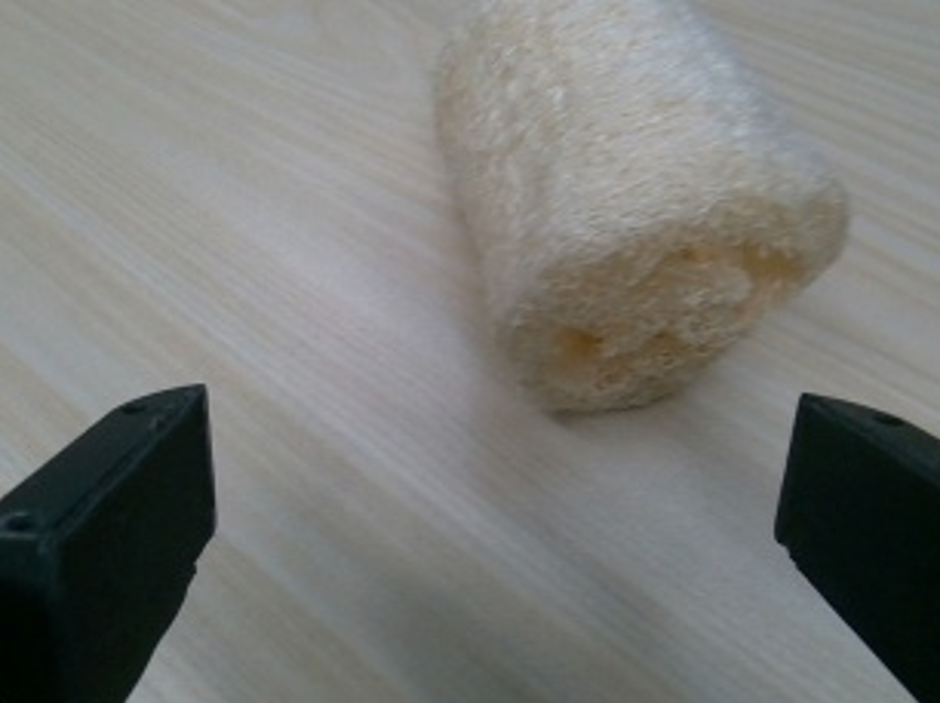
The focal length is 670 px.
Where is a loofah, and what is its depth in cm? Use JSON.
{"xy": [631, 201], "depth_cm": 10.0}
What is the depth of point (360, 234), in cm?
17.3
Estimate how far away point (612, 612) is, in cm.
12.8
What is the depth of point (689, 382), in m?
0.151
